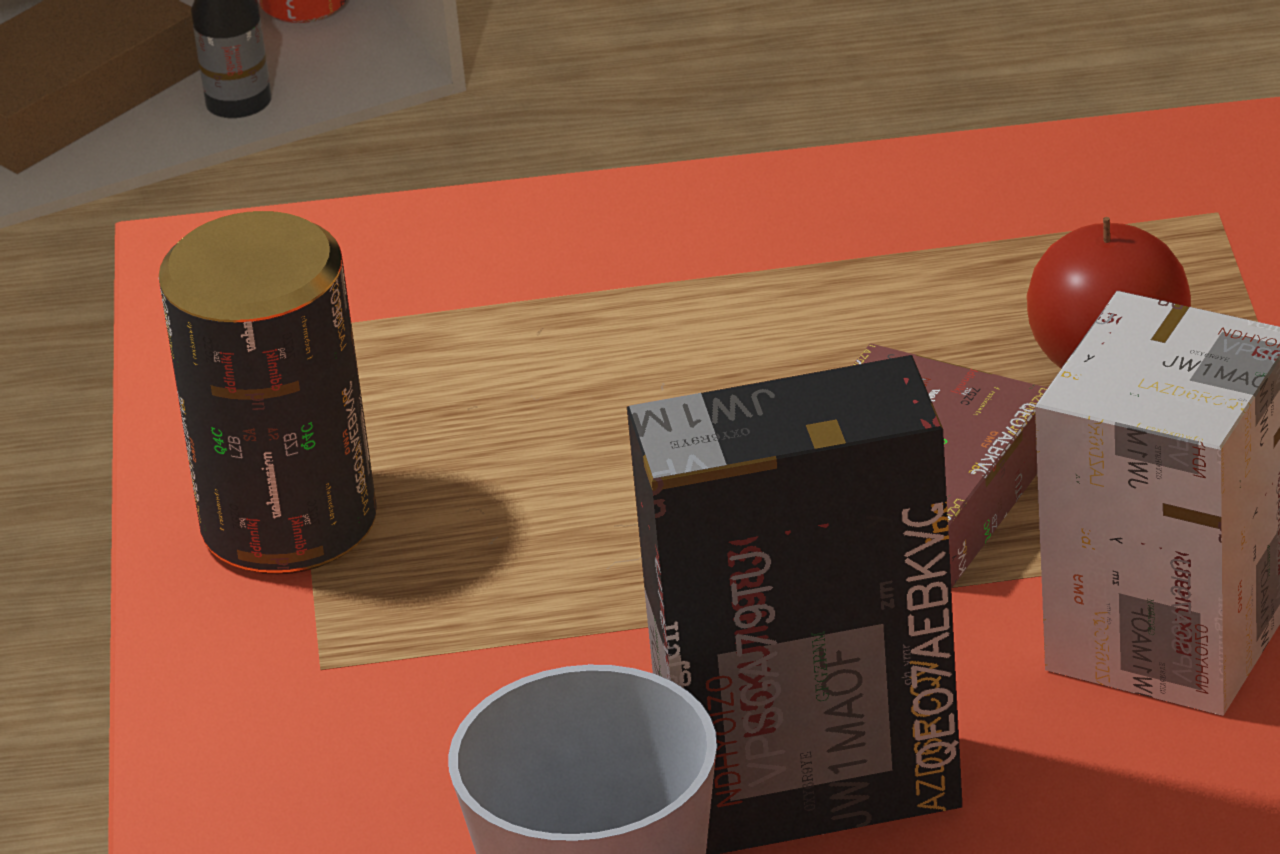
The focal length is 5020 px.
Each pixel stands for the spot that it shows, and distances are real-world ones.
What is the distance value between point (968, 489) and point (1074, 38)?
1.78 meters

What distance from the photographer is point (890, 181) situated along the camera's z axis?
6.616ft

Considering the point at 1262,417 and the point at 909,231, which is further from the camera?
the point at 909,231

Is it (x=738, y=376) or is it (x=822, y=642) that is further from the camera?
(x=738, y=376)

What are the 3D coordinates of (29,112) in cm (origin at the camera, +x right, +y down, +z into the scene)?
(-42.3, -21.8, 348.1)

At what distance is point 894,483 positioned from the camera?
5.320 ft

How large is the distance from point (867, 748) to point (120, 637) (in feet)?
0.98

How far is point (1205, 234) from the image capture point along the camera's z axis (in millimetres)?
1970

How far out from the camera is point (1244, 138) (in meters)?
2.02

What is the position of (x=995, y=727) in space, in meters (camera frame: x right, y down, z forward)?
(0.123, 0.104, 1.742)

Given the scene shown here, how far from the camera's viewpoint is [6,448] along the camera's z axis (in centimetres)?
325.6

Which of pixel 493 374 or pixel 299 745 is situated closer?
pixel 299 745

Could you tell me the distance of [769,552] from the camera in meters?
1.63

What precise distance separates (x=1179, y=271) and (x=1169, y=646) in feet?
0.66

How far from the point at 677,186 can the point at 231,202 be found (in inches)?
57.91

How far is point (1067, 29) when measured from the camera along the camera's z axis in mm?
3559

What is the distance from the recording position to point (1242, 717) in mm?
1737

